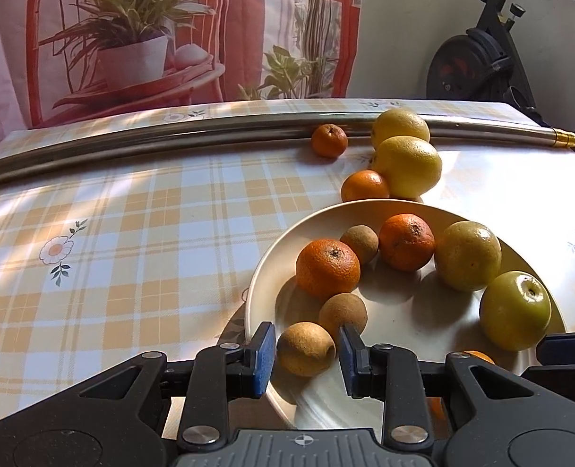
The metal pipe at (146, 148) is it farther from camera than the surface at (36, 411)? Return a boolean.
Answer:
true
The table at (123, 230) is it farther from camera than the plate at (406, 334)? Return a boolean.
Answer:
true
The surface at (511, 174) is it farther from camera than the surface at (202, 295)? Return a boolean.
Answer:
true
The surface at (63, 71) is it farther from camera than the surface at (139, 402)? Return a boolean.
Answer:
true
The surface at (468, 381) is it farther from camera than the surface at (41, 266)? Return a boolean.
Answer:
false
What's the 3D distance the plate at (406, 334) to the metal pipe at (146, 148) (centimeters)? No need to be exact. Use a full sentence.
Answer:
The distance of the plate at (406, 334) from the metal pipe at (146, 148) is about 28cm.
